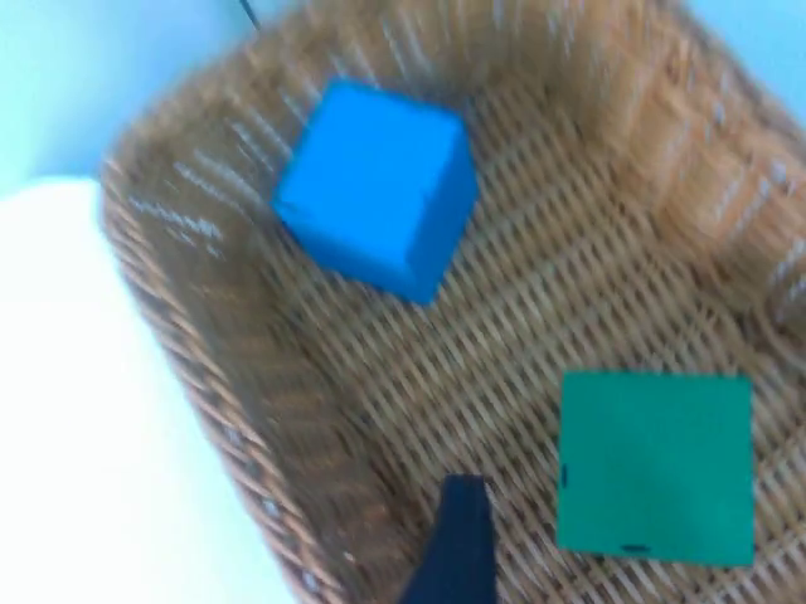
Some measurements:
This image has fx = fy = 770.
Hey, how wide's the blue cube located at (375, 189)?
a) 13 inches
b) 3 inches
c) 5 inches
d) 8 inches
b) 3 inches
The green cube located at (655, 464) or the blue cube located at (375, 189): which one is nearer the camera?
a) the green cube
b) the blue cube
a) the green cube
